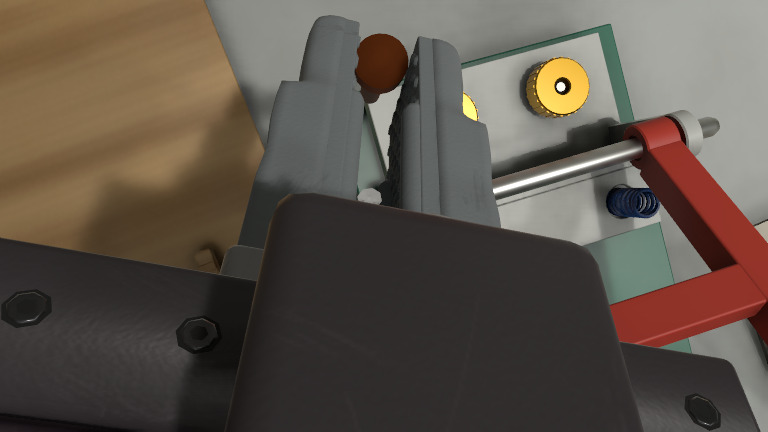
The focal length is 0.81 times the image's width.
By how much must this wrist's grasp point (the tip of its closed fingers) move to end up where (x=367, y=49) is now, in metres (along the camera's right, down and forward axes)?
(-0.002, -0.005, -0.008)

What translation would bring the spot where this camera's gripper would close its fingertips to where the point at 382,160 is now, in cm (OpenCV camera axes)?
(0.1, 0.9, 12.6)

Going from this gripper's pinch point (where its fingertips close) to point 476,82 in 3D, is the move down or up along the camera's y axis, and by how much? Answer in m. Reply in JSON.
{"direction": "up", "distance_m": 0.026}

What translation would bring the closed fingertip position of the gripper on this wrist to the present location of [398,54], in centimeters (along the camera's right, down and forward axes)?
(0.5, -0.4, -0.7)

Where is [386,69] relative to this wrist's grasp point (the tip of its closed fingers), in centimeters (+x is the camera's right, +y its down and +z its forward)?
(0.3, 0.0, -0.8)

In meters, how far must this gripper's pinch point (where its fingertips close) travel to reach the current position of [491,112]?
0.139

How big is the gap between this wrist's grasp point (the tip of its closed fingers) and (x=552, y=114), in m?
0.141

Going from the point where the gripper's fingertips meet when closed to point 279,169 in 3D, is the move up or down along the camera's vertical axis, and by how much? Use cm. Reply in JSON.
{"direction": "down", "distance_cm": 2.6}

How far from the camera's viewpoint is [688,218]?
223 millimetres

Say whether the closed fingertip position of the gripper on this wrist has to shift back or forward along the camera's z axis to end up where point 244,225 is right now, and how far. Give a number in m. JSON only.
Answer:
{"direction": "back", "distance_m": 0.061}

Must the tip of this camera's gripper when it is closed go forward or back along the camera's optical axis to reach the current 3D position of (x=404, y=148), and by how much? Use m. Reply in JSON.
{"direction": "back", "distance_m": 0.036}

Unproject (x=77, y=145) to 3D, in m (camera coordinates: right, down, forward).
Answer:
(-0.143, -0.033, 0.292)

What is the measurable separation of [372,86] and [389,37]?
1.2cm

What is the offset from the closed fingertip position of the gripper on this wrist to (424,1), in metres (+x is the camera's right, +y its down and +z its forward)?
(0.023, -0.075, 0.164)

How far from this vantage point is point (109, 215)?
0.971ft

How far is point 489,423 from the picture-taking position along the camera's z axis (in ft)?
0.146

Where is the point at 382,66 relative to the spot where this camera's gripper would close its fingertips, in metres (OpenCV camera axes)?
(0.002, -0.001, -0.008)

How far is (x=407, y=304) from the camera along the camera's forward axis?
50 millimetres

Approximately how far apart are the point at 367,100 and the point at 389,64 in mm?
40
